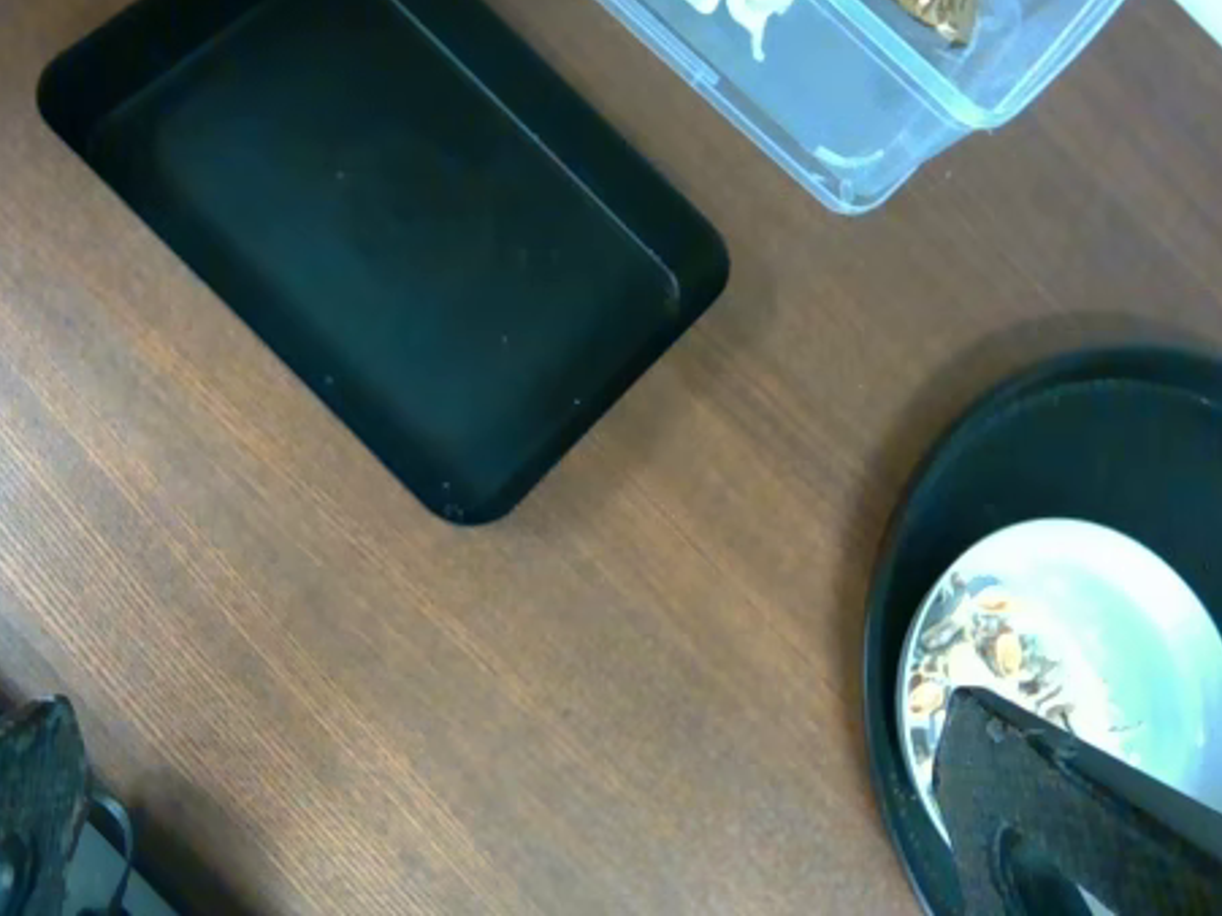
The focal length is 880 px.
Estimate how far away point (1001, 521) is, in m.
0.453
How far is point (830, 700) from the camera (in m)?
0.420
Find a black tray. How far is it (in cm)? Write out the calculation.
Position in the image: (429, 226)
Edge pixels: (246, 321), (524, 43)
Apparent span = sqrt((524 - 246)**2 + (321 - 43)**2) = 393 px
True span ~ 19.7 cm
Depth = focal length * true span / apparent span = 880 * 19.7 / 393 = 44.1 cm
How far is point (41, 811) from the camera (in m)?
0.086
